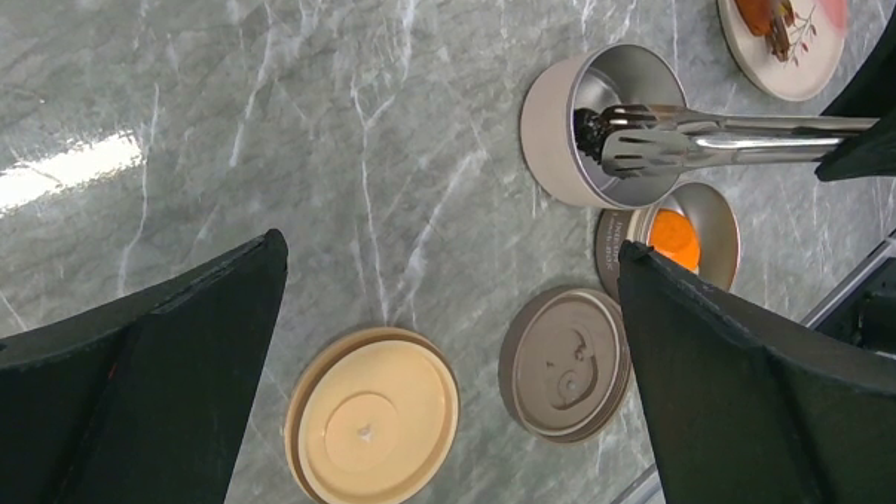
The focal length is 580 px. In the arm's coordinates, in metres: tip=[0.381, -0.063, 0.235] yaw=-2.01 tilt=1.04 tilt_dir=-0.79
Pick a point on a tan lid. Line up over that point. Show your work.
Tan lid: pixel (372, 424)
Spot straight below the gripper: (276, 231)
Gap right in the image: about 0.059 m
Gap up in the image: about -0.119 m
Image right, in the arm's axes = (cos(yaw), sin(yaw)) = (cos(-2.01), sin(-2.01)) = (-0.425, -0.905)
Image up, in the arm's axes = (-sin(yaw), cos(yaw)) = (0.905, -0.425)
Move = gap right * image right + gap up * image up = 0.059 * (-0.425, -0.905) + (-0.119) * (0.905, -0.425) = (-0.133, -0.003) m
Target = tip + move = (0.381, -0.063) + (-0.133, -0.003) = (0.248, -0.066) m
Distance to move = sqrt((-0.133)^2 + (-0.003)^2) = 0.133 m
Lined up before moving (within 0.02 m)? 0.133 >= 0.02, so no
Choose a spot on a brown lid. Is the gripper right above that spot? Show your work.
Brown lid: pixel (562, 363)
Spot straight below the gripper: (276, 231)
Gap right in the image: about 0.211 m
Gap up in the image: about -0.100 m
Image right, in the arm's axes = (cos(yaw), sin(yaw)) = (cos(-2.01), sin(-2.01)) = (-0.425, -0.905)
Image up, in the arm's axes = (-sin(yaw), cos(yaw)) = (0.905, -0.425)
Move = gap right * image right + gap up * image up = 0.211 * (-0.425, -0.905) + (-0.100) * (0.905, -0.425) = (-0.180, -0.148) m
Target = tip + move = (0.381, -0.063) + (-0.180, -0.148) = (0.201, -0.211) m
Distance to move = sqrt((-0.180)^2 + (-0.148)^2) = 0.233 m
Lined up (within 0.02 m)? 0.233 >= 0.02, so no
